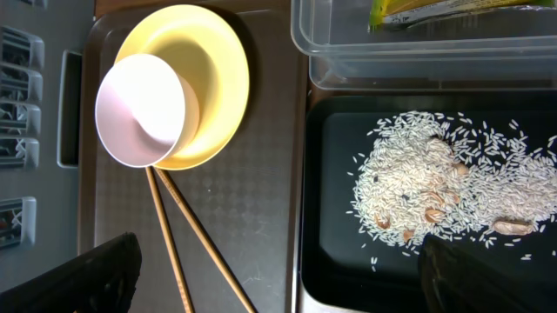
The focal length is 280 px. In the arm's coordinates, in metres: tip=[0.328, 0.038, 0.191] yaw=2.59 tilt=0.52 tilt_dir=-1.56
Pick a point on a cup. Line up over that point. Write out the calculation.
Cup: at (145, 105)
Spot straight below the gripper: (335, 191)
Gap right in the image ≈ -0.228 m
Gap up in the image ≈ 0.097 m
Image right, in the arm's axes = (cos(yaw), sin(yaw)) = (cos(2.59), sin(2.59)) = (-0.852, 0.524)
Image up, in the arm's axes = (-sin(yaw), cos(yaw)) = (-0.524, -0.852)
Move = gap right * image right + gap up * image up = -0.228 * (-0.852, 0.524) + 0.097 * (-0.524, -0.852) = (0.143, -0.202) m
Goal = tip + move = (0.328, 0.038) + (0.143, -0.202) = (0.471, -0.164) m
Length of the move = sqrt(0.143^2 + (-0.202)^2) = 0.247 m
Lined up to begin with (within 0.02 m)? 0.247 >= 0.02, so no
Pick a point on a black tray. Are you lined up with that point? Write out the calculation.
Black tray: at (341, 282)
Spot straight below the gripper: (335, 191)
Gap right in the image ≈ 0.007 m
Gap up in the image ≈ -0.091 m
Image right, in the arm's axes = (cos(yaw), sin(yaw)) = (cos(2.59), sin(2.59)) = (-0.852, 0.524)
Image up, in the arm's axes = (-sin(yaw), cos(yaw)) = (-0.524, -0.852)
Move = gap right * image right + gap up * image up = 0.007 * (-0.852, 0.524) + (-0.091) * (-0.524, -0.852) = (0.042, 0.081) m
Goal = tip + move = (0.328, 0.038) + (0.042, 0.081) = (0.370, 0.119) m
Length of the move = sqrt(0.042^2 + 0.081^2) = 0.091 m
Lined up (within 0.02 m)? 0.091 >= 0.02, so no
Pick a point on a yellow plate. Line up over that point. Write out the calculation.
Yellow plate: at (183, 34)
Spot straight below the gripper: (335, 191)
Gap right in the image ≈ -0.174 m
Gap up in the image ≈ 0.178 m
Image right, in the arm's axes = (cos(yaw), sin(yaw)) = (cos(2.59), sin(2.59)) = (-0.852, 0.524)
Image up, in the arm's axes = (-sin(yaw), cos(yaw)) = (-0.524, -0.852)
Move = gap right * image right + gap up * image up = -0.174 * (-0.852, 0.524) + 0.178 * (-0.524, -0.852) = (0.055, -0.243) m
Goal = tip + move = (0.328, 0.038) + (0.055, -0.243) = (0.383, -0.205) m
Length of the move = sqrt(0.055^2 + (-0.243)^2) = 0.249 m
Lined up to begin with (within 0.02 m)? 0.249 >= 0.02, so no
